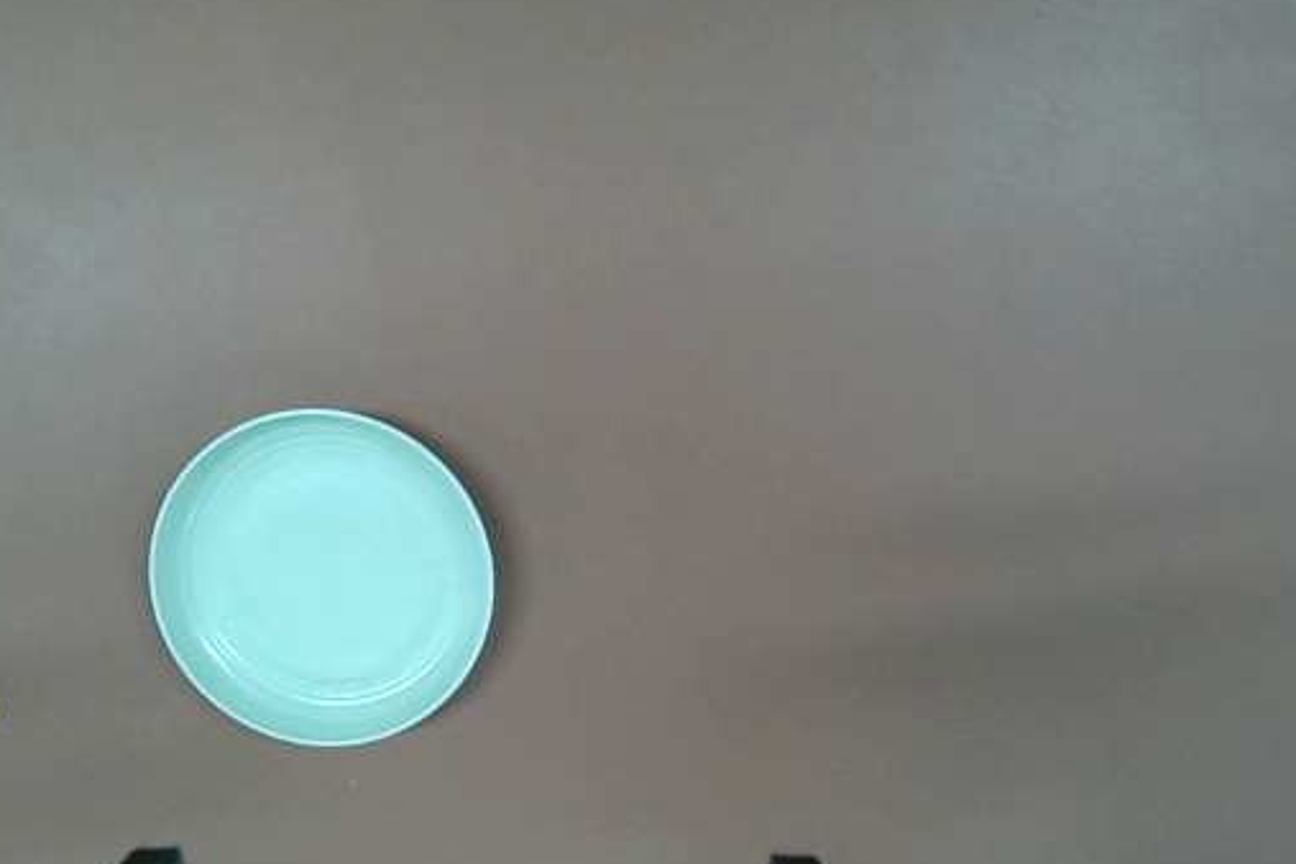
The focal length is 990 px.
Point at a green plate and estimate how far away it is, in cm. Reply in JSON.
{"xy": [320, 573], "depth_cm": 58.4}
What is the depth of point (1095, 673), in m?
0.59
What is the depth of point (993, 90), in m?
0.53
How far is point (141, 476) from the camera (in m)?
0.58
